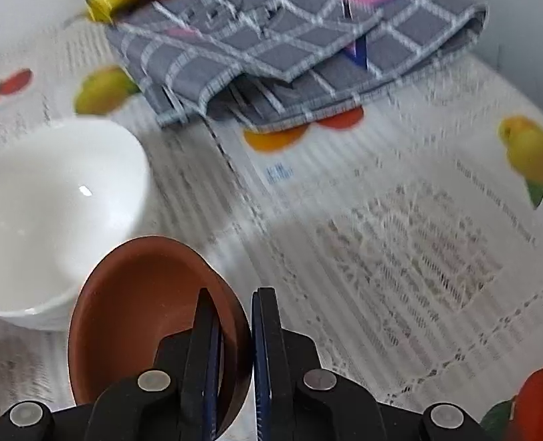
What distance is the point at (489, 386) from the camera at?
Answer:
16.2cm
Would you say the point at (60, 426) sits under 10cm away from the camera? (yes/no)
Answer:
Yes
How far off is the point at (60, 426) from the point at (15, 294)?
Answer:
15.1cm
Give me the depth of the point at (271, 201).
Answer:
23.8cm
